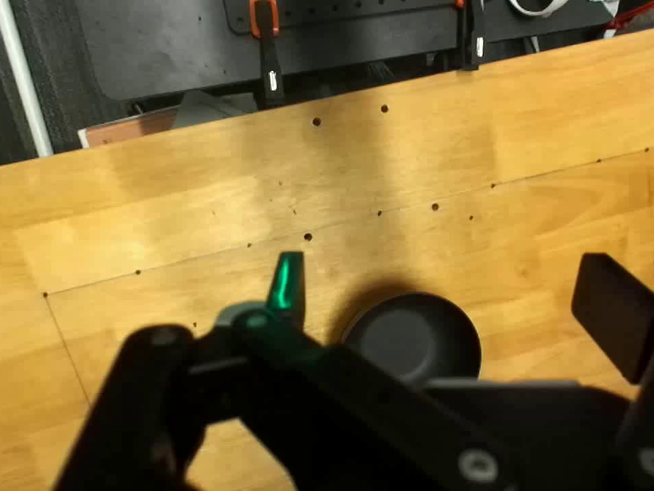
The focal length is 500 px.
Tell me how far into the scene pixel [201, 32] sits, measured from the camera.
63.6 cm
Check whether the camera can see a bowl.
Yes
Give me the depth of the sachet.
I can't tell, because I don't see any sachet.
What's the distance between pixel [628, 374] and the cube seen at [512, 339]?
I can't spot any cube.
